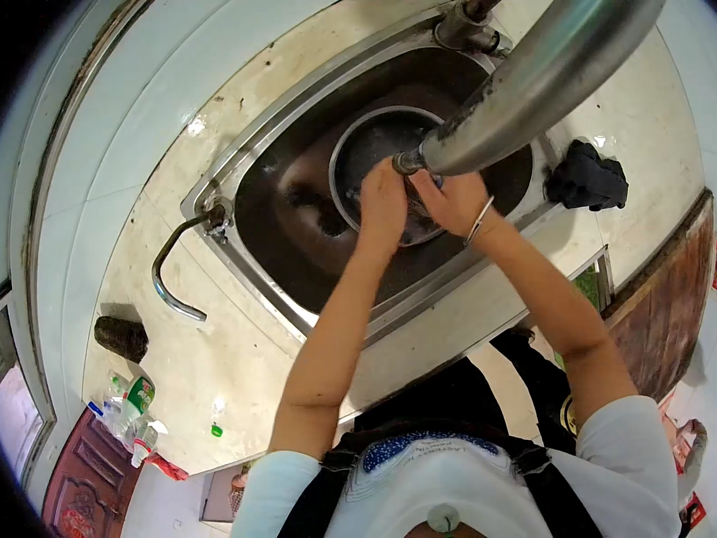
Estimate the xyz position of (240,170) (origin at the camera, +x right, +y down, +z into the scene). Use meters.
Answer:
(-0.173, -0.143, 0.358)

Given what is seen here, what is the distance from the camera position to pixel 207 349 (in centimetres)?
45.8

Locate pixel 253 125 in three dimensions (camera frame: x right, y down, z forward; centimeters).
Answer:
(-14.5, -19.2, 31.6)

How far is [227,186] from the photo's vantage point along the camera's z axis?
0.366 meters

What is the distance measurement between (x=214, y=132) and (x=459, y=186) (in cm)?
33.9

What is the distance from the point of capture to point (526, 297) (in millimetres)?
269

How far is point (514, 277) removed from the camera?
0.271 meters

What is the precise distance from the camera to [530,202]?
1.183 ft

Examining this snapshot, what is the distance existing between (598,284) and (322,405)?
2.097 feet

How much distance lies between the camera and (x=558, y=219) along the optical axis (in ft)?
1.164

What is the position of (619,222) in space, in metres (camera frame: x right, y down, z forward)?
(0.495, -0.102, 0.349)

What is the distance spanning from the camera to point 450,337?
0.444m

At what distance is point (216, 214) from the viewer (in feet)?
1.218

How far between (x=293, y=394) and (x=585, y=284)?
27.45 inches

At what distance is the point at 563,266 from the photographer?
1.307 feet

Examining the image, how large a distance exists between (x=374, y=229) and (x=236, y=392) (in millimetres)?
457
